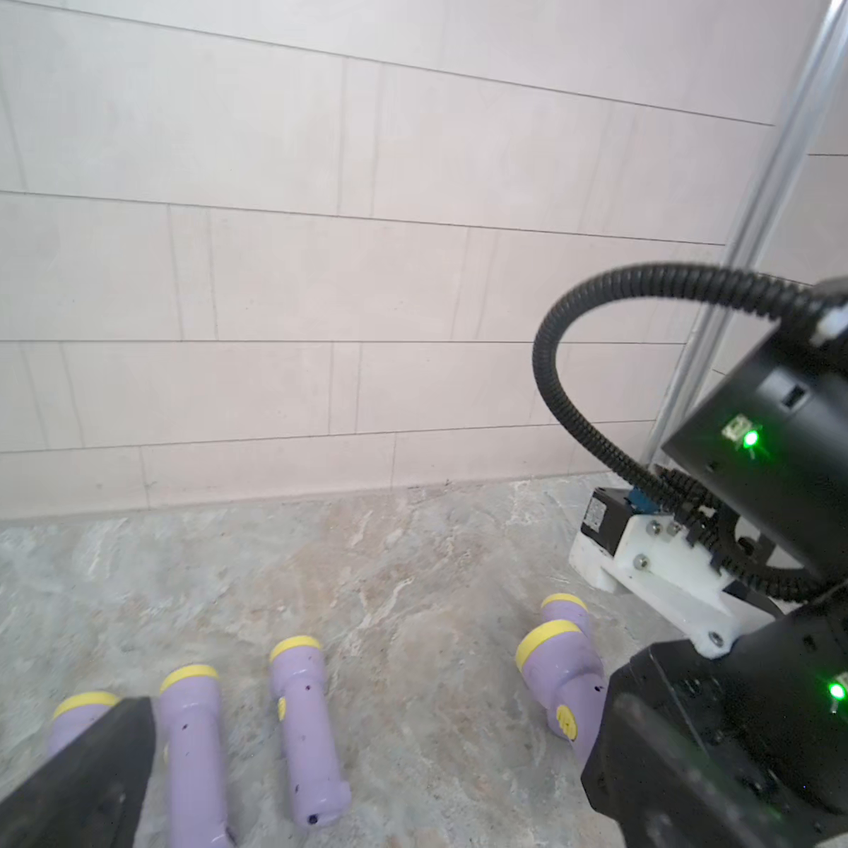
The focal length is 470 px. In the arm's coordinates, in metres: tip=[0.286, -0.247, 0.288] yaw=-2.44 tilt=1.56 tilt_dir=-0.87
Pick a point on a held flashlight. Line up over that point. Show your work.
Held flashlight: at (562, 682)
Going straight down, the gripper lands: below the image
Gap right in the image ≈ 0.151 m
Gap up in the image ≈ 0.166 m
Image right, in the arm's axes = (cos(yaw), sin(yaw)) = (cos(-2.44), sin(-2.44)) = (-0.764, -0.645)
Image up, in the arm's axes = (-sin(yaw), cos(yaw)) = (0.645, -0.764)
Move = gap right × image right + gap up × image up = 0.151 × (-0.764, -0.645) + 0.166 × (0.645, -0.764) = (-0.008, -0.224) m
New position = tip + move = (0.286, -0.247) + (-0.008, -0.224) = (0.278, -0.471) m
Length of the move = √((-0.008)² + (-0.224)²) = 0.224 m
Lined up already (within 0.02 m)? 0.224 ≥ 0.02, so no
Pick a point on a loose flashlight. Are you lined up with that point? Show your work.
Loose flashlight: at (565, 609)
Going straight down, the gripper lands: below the image
Gap right in the image ≈ 0.183 m
Gap up in the image ≈ 0.245 m
Image right, in the arm's axes = (cos(yaw), sin(yaw)) = (cos(-2.44), sin(-2.44)) = (-0.764, -0.645)
Image up, in the arm's axes = (-sin(yaw), cos(yaw)) = (0.645, -0.764)
Move = gap right × image right + gap up × image up = 0.183 × (-0.764, -0.645) + 0.245 × (0.645, -0.764) = (0.018, -0.305) m
New position = tip + move = (0.286, -0.247) + (0.018, -0.305) = (0.304, -0.552) m
Length of the move = √(0.018² + (-0.305)²) = 0.306 m
Lined up (within 0.02 m)? 0.306 ≥ 0.02, so no
